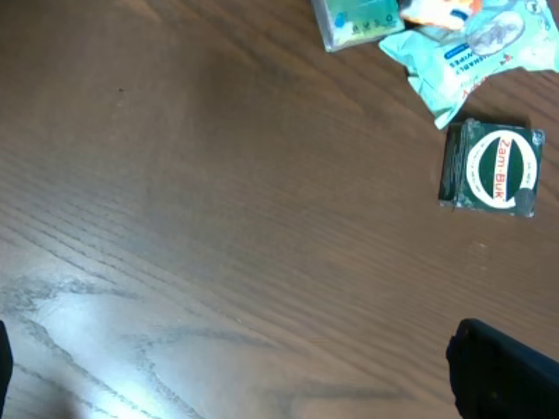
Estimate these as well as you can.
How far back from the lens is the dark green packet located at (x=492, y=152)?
32cm.

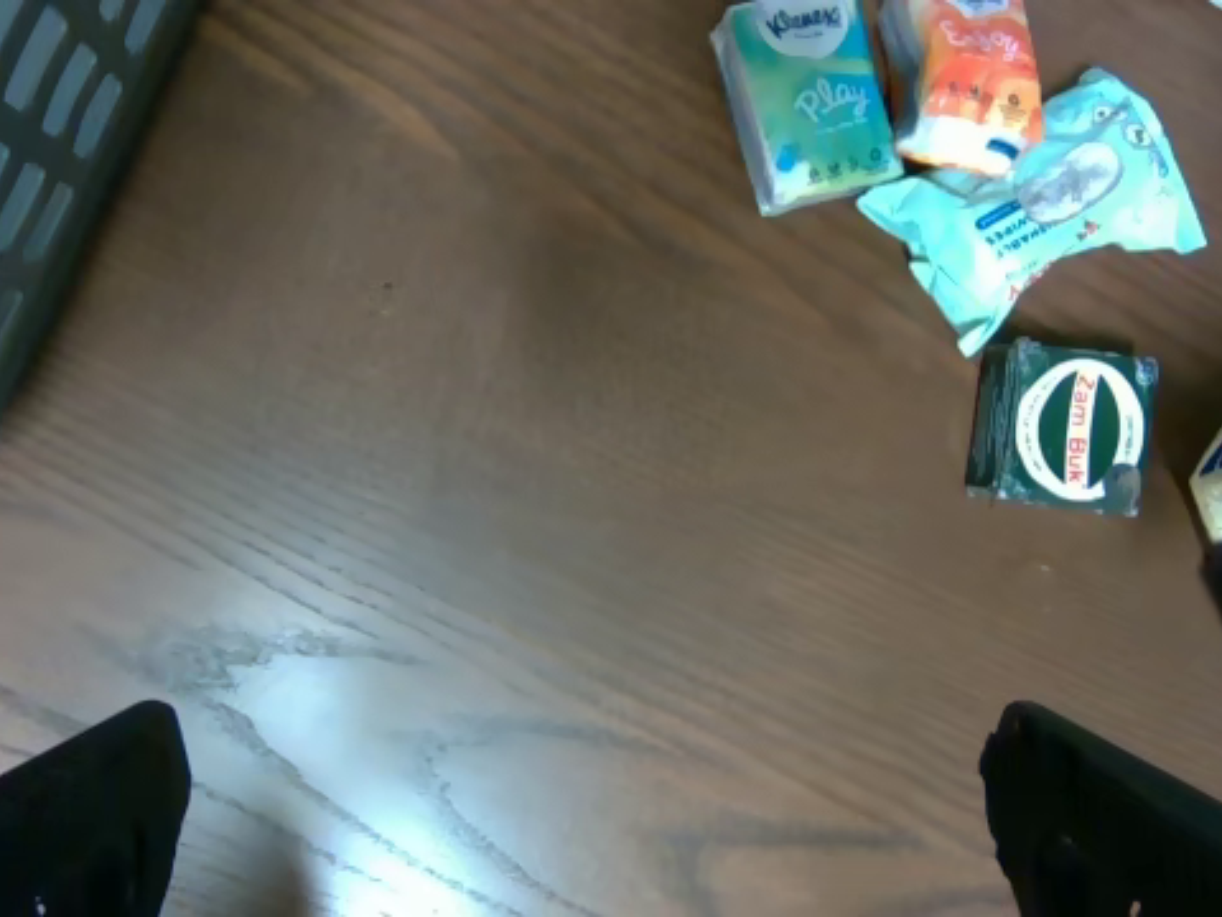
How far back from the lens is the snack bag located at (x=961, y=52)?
29cm.

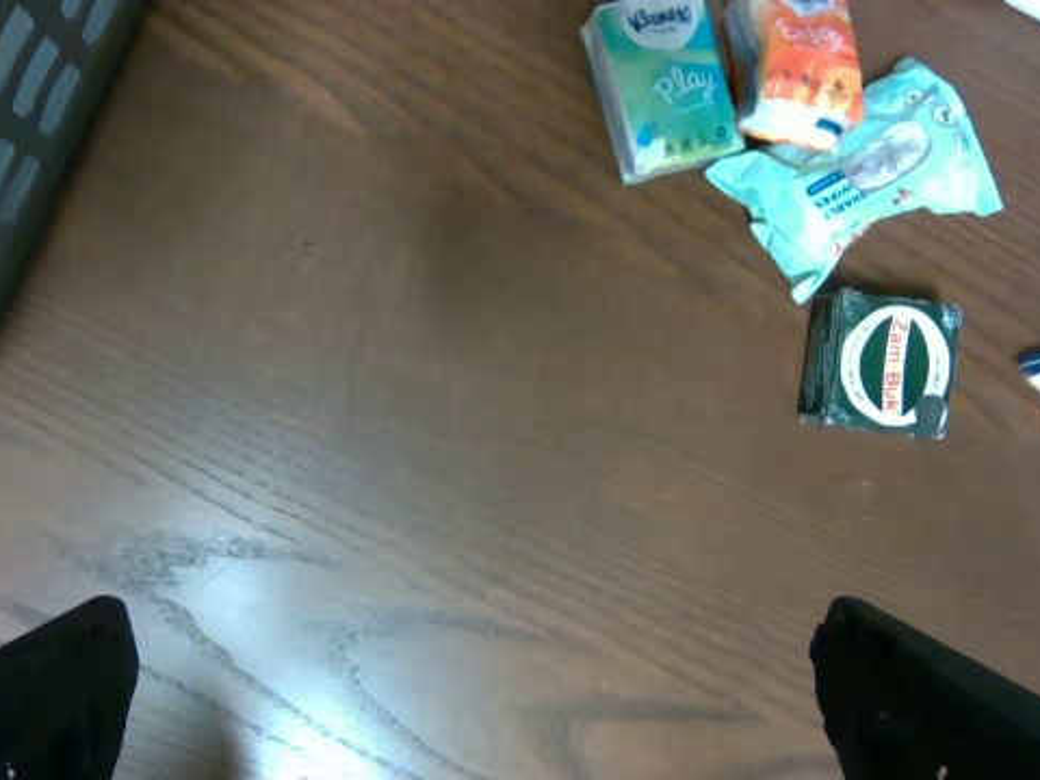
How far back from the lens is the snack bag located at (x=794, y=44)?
29cm.

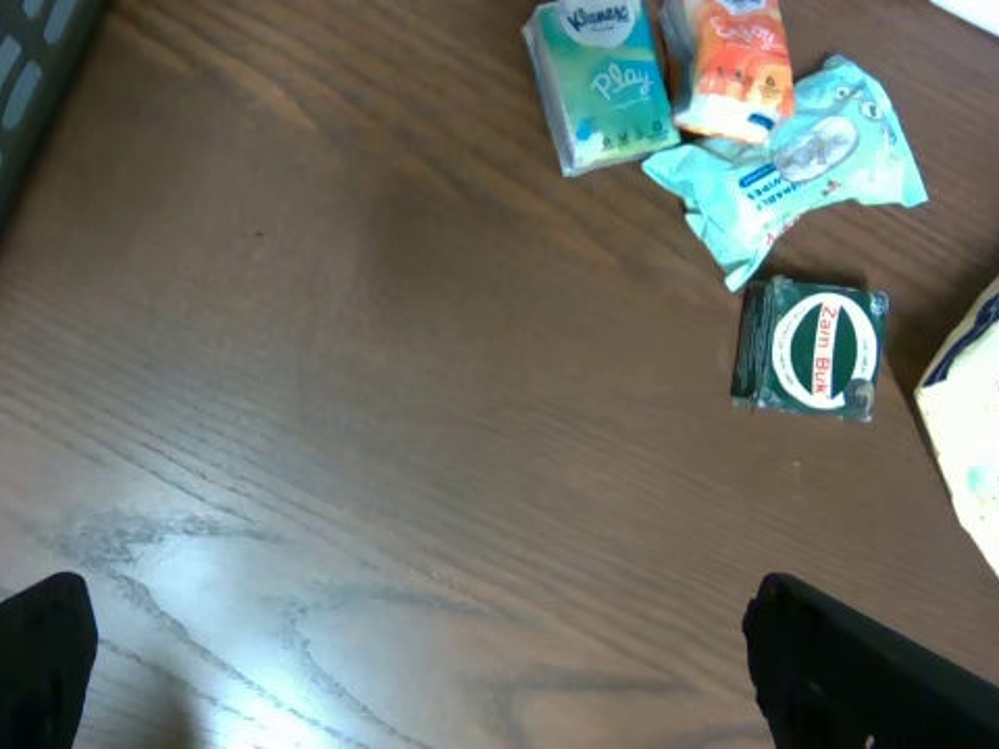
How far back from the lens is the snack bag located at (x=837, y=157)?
31cm.

